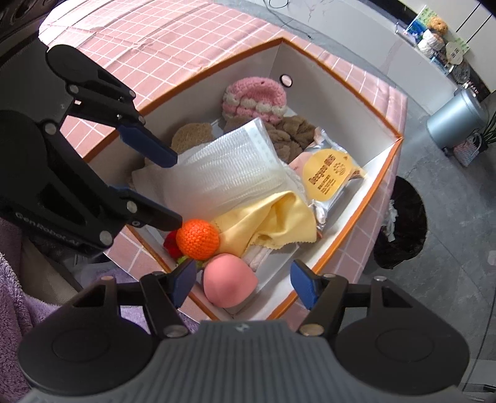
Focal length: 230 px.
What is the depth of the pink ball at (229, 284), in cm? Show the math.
Physical span ≈ 4.7 cm
Opposite edges: (208, 262), (244, 299)
Apparent span = √((244 - 208)² + (299 - 262)²) = 52 px
Distance from the camera = focal length × physical span / apparent span = 230 × 4.7 / 52 = 20.8 cm
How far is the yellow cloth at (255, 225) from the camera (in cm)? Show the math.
Physical span ≈ 9.1 cm
Opposite edges: (219, 233), (313, 213)
Apparent span = √((313 - 219)² + (233 - 213)²) = 96 px
Distance from the camera = focal length × physical span / apparent span = 230 × 9.1 / 96 = 21.8 cm
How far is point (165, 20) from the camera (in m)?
0.397
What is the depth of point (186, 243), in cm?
20.5
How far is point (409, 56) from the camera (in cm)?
87.7
